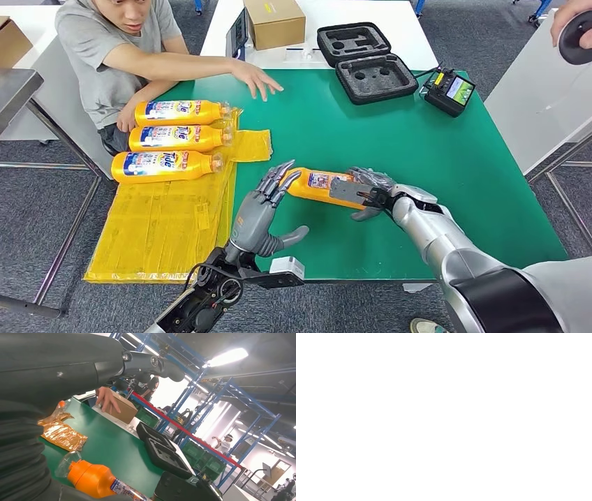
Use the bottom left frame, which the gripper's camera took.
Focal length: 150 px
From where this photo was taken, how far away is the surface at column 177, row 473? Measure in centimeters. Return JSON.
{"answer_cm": 73.4}
